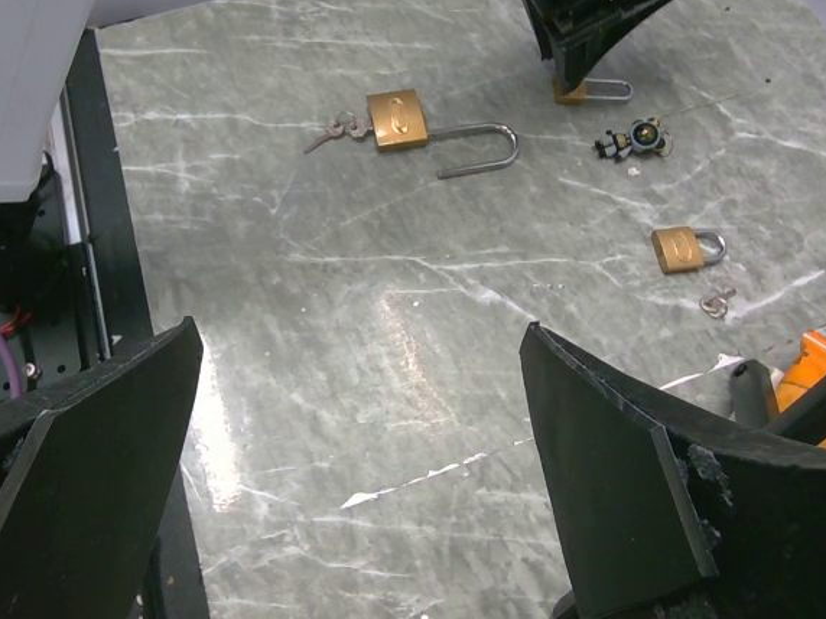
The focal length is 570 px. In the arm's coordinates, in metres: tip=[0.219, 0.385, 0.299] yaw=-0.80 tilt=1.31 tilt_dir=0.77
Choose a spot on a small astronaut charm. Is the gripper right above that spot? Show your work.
Small astronaut charm: pixel (646, 136)
Where the gripper would land: (376, 462)
Gap right in the picture ~ 0.234 m
Gap up in the picture ~ 0.271 m
Picture right, in the arm's axes = (cos(yaw), sin(yaw)) = (cos(-0.80), sin(-0.80)) = (0.697, -0.717)
Picture up, in the arm's axes = (-sin(yaw), cos(yaw)) = (0.717, 0.697)
Move = gap right * picture right + gap up * picture up = 0.234 * (0.697, -0.717) + 0.271 * (0.717, 0.697) = (0.357, 0.021) m
Goal = tip + move = (0.219, 0.385) + (0.357, 0.021) = (0.576, 0.406) m
Length of the move = sqrt(0.357**2 + 0.021**2) = 0.358 m
Lined up (within 0.02 m)? 0.358 >= 0.02, so no
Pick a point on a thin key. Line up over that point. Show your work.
Thin key: pixel (334, 129)
Where the gripper would land: (376, 462)
Gap right in the picture ~ -0.041 m
Gap up in the picture ~ 0.289 m
Picture right, in the arm's axes = (cos(yaw), sin(yaw)) = (cos(-0.80), sin(-0.80)) = (0.697, -0.717)
Picture up, in the arm's axes = (-sin(yaw), cos(yaw)) = (0.717, 0.697)
Move = gap right * picture right + gap up * picture up = -0.041 * (0.697, -0.717) + 0.289 * (0.717, 0.697) = (0.179, 0.231) m
Goal = tip + move = (0.219, 0.385) + (0.179, 0.231) = (0.398, 0.616) m
Length of the move = sqrt(0.179**2 + 0.231**2) = 0.292 m
Lined up before the move (within 0.02 m)? 0.292 >= 0.02, so no
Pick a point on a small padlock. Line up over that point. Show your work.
Small padlock: pixel (677, 250)
Where the gripper would land: (376, 462)
Gap right in the picture ~ 0.245 m
Gap up in the picture ~ 0.165 m
Picture right, in the arm's axes = (cos(yaw), sin(yaw)) = (cos(-0.80), sin(-0.80)) = (0.697, -0.717)
Picture up, in the arm's axes = (-sin(yaw), cos(yaw)) = (0.717, 0.697)
Move = gap right * picture right + gap up * picture up = 0.245 * (0.697, -0.717) + 0.165 * (0.717, 0.697) = (0.289, -0.061) m
Goal = tip + move = (0.219, 0.385) + (0.289, -0.061) = (0.508, 0.324) m
Length of the move = sqrt(0.289**2 + (-0.061)**2) = 0.295 m
Lined up before the move (within 0.02 m)? 0.295 >= 0.02, so no
